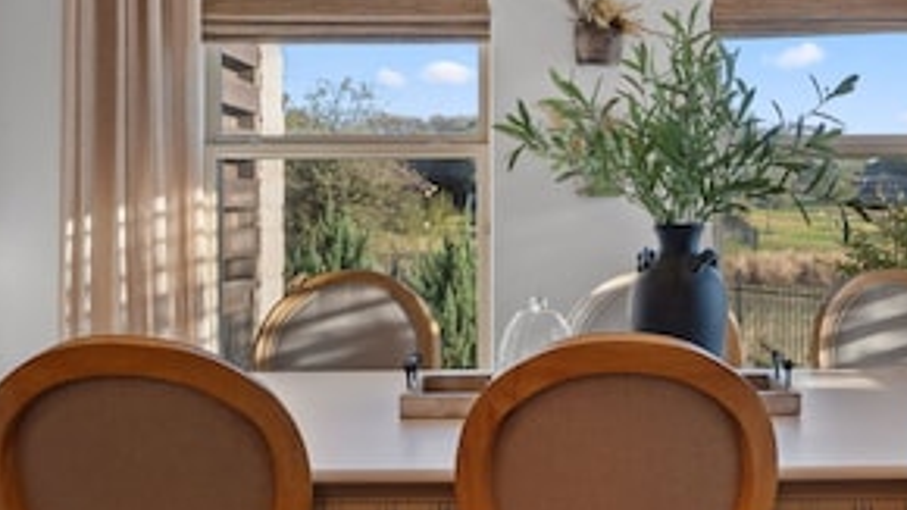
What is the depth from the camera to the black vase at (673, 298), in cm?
238.9
